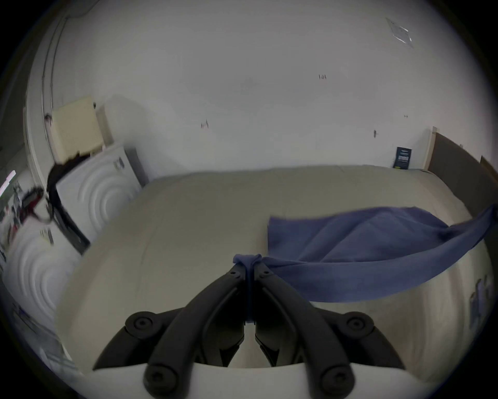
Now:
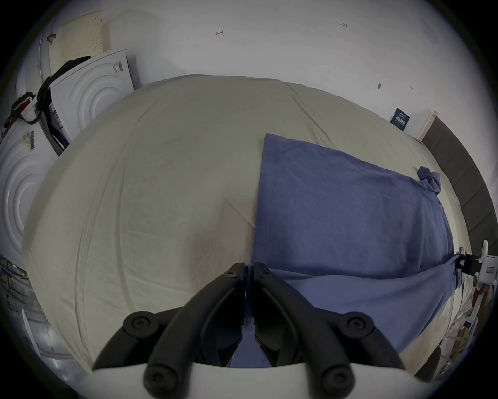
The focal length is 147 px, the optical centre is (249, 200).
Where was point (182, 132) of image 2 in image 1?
[177, 275]
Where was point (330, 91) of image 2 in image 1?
[323, 155]
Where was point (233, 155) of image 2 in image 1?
hidden
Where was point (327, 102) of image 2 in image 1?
[318, 189]
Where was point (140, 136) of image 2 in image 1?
[145, 269]
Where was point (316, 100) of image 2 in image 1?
[306, 191]
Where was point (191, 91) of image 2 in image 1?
[184, 201]
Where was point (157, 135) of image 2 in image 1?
[159, 274]
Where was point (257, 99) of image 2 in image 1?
[242, 216]
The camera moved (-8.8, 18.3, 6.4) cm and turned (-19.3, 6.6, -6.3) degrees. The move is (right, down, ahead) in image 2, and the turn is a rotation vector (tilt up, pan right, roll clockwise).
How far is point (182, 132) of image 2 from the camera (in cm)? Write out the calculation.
Same point in image 1: (177, 275)
Lens distortion: too large to triangulate
Depth by eye: about 24.5 cm
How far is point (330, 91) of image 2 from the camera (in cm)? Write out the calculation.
Same point in image 1: (323, 155)
Lens distortion: too large to triangulate
Depth by eye: about 63.2 cm
